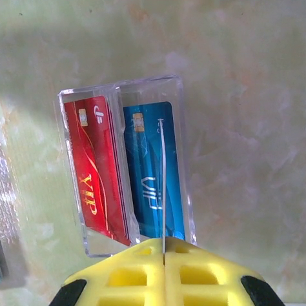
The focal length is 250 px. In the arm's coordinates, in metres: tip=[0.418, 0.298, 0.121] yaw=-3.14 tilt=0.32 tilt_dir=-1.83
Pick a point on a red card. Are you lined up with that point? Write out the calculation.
Red card: at (95, 171)
Going straight down, the gripper lands at: (155, 207)
Error right in the picture: about -0.036 m
Error up in the picture: about 0.016 m
Picture right, in the arm's axes = (cos(yaw), sin(yaw)) = (cos(-3.14), sin(-3.14)) = (-1.000, -0.002)
Picture up, in the arm's axes = (-sin(yaw), cos(yaw)) = (0.002, -1.000)
Move = error right * picture right + error up * picture up = -0.036 * (-1.000, -0.002) + 0.016 * (0.002, -1.000) = (0.036, -0.016) m
Goal = tip + move = (0.418, 0.298) + (0.036, -0.016) = (0.454, 0.282) m
Length of the move = sqrt(0.036^2 + (-0.016)^2) = 0.039 m
Lined up (within 0.02 m)? 0.039 >= 0.02, so no
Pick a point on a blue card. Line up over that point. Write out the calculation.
Blue card: at (147, 171)
Going straight down, the gripper lands at: (155, 207)
Error right in the picture: about -0.004 m
Error up in the picture: about 0.020 m
Picture right, in the arm's axes = (cos(yaw), sin(yaw)) = (cos(-3.14), sin(-3.14)) = (-1.000, -0.002)
Picture up, in the arm's axes = (-sin(yaw), cos(yaw)) = (0.002, -1.000)
Move = error right * picture right + error up * picture up = -0.004 * (-1.000, -0.002) + 0.020 * (0.002, -1.000) = (0.004, -0.020) m
Goal = tip + move = (0.418, 0.298) + (0.004, -0.020) = (0.422, 0.278) m
Length of the move = sqrt(0.004^2 + (-0.020)^2) = 0.02040 m
Lined up already (within 0.02 m)? 0.02040 >= 0.02, so no
